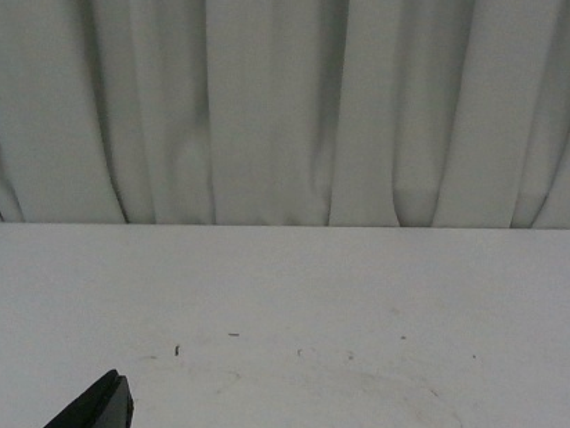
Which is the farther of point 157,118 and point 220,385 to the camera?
point 157,118

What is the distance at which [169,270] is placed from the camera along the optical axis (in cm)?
61.3

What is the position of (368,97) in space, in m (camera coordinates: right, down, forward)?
(0.086, -0.118, 0.573)

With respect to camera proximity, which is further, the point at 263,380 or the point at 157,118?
the point at 157,118

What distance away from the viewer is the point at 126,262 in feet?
2.06

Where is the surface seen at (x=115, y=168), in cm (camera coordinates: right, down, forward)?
(-19.4, -5.2, 63.5)

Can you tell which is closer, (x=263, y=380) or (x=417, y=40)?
(x=263, y=380)

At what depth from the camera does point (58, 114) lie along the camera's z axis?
1.928 ft

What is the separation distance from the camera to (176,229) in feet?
2.29

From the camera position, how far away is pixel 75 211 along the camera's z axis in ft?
2.10

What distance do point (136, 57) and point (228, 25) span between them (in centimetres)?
9.9

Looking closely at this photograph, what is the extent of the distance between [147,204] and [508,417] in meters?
0.44

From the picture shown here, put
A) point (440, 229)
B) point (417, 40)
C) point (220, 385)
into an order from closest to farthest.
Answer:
point (220, 385) < point (417, 40) < point (440, 229)

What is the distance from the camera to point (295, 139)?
23.50 inches

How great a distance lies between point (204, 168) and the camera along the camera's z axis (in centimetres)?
61.6

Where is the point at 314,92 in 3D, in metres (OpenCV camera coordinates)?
(0.031, -0.125, 0.578)

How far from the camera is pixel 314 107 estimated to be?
0.59 metres

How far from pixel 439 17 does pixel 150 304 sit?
1.329ft

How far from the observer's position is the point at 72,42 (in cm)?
55.4

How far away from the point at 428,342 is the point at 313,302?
121mm

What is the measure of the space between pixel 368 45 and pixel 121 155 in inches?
11.64

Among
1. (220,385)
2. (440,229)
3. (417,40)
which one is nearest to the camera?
(220,385)

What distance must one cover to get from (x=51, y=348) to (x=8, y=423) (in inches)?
3.41
